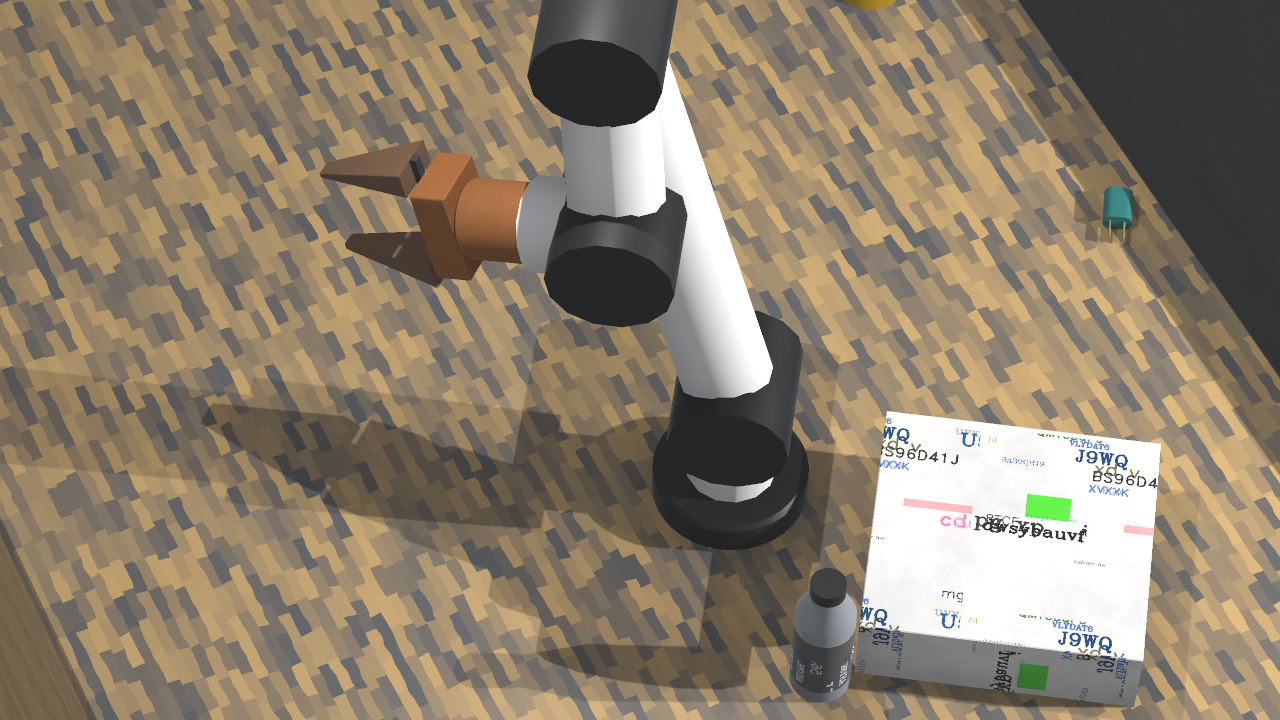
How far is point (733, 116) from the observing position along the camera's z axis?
162.03 inches

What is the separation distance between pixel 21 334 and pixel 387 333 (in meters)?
0.32

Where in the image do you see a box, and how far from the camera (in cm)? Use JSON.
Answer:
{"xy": [1009, 559], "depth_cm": 374.6}

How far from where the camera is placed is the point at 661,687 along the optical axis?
374.9 centimetres

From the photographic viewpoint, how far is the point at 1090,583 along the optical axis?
12.247ft

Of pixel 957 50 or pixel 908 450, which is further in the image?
pixel 957 50

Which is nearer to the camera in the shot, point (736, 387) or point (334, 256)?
point (736, 387)

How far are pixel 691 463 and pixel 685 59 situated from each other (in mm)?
541

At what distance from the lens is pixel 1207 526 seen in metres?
3.86

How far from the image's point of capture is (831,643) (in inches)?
144.54

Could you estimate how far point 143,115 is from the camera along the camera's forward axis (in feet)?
13.46

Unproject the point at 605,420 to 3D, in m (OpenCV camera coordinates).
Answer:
(-0.030, 0.052, 3.910)

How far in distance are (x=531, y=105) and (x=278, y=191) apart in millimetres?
248

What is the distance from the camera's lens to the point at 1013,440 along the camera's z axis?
3818 mm

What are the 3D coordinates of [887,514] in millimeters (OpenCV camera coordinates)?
(206, 129, 3770)

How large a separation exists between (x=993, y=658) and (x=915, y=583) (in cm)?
8.9

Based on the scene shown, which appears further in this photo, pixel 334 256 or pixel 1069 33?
pixel 1069 33

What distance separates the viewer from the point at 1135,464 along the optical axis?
3806mm
